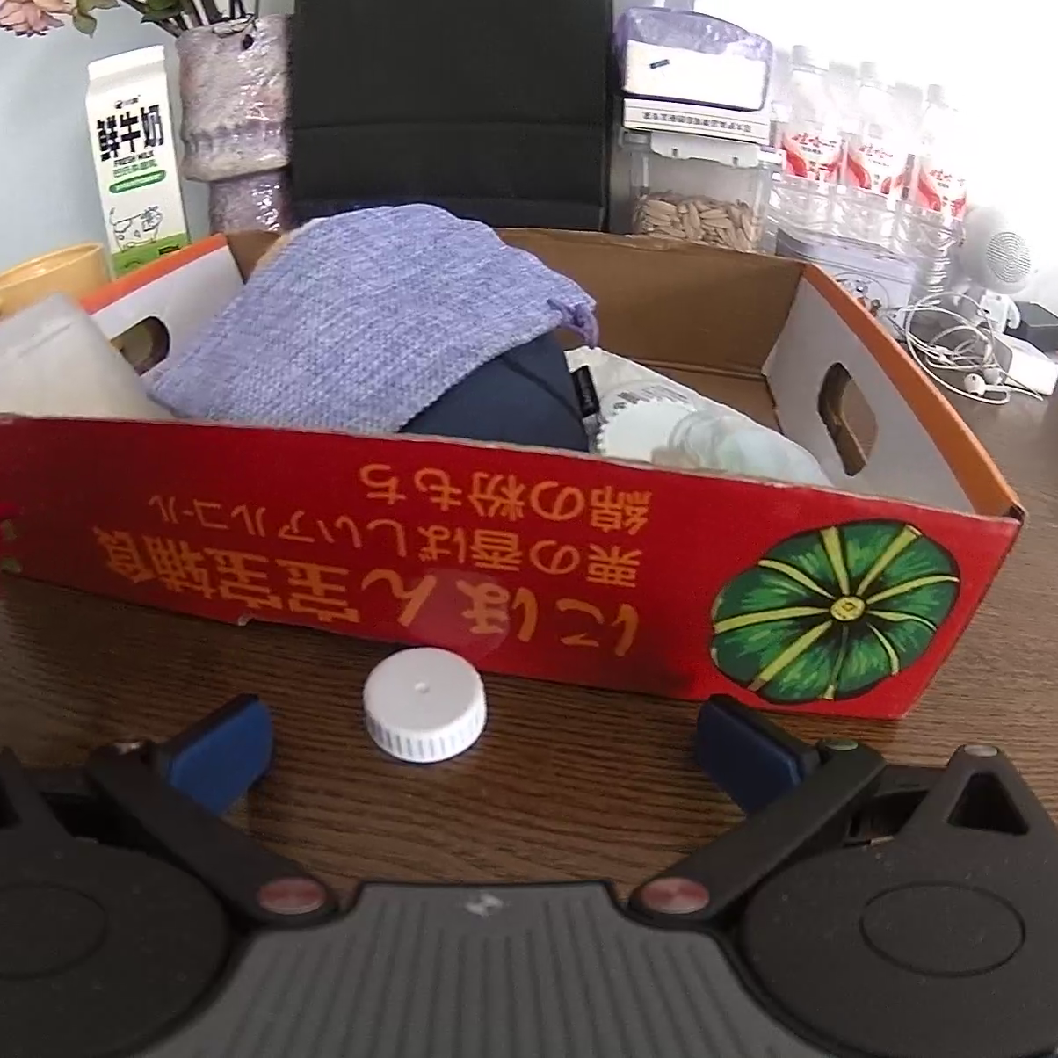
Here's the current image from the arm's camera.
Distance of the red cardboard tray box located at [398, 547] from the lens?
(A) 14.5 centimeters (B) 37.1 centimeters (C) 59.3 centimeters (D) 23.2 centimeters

(A)

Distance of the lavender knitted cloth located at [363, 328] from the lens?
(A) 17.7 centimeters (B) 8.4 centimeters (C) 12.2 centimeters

(A)

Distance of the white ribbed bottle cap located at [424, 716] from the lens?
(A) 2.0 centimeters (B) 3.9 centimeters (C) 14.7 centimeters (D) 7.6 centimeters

(C)

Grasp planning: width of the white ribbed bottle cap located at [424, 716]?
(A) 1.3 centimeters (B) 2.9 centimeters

(B)

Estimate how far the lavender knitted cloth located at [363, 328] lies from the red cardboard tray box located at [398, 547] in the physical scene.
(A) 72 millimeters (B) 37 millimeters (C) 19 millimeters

(A)

